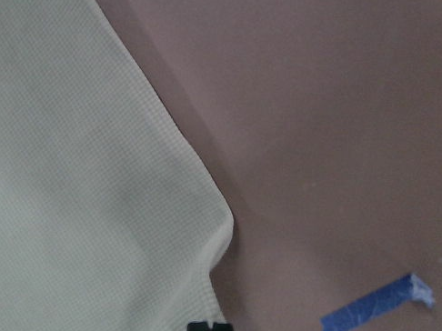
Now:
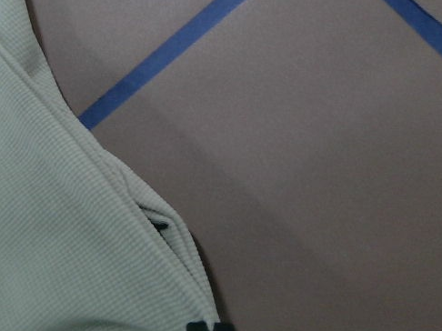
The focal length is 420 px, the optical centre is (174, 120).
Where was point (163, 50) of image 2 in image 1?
out of view
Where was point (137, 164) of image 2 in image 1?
out of view
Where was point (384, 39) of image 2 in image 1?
out of view
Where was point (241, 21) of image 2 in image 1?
out of view
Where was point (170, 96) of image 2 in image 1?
out of view
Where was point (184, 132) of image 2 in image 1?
out of view
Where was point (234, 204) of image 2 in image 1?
out of view
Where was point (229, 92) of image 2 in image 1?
out of view
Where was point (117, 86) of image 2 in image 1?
out of view
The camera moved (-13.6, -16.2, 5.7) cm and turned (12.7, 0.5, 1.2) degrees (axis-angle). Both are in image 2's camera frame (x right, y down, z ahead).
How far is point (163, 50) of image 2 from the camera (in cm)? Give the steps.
Same point in image 1: out of view, so can't triangulate
Depth ≈ 20.5 cm
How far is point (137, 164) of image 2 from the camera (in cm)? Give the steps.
Same point in image 1: out of view, so can't triangulate
Depth ≈ 20.0 cm
